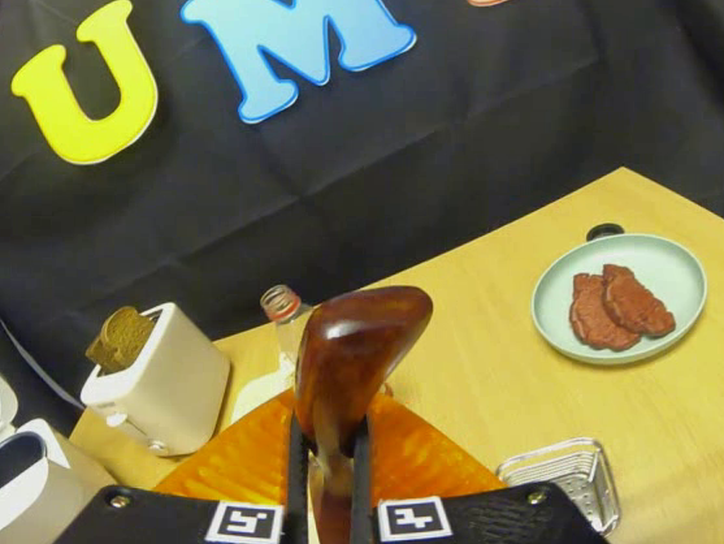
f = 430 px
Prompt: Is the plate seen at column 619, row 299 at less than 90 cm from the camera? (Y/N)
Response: Y

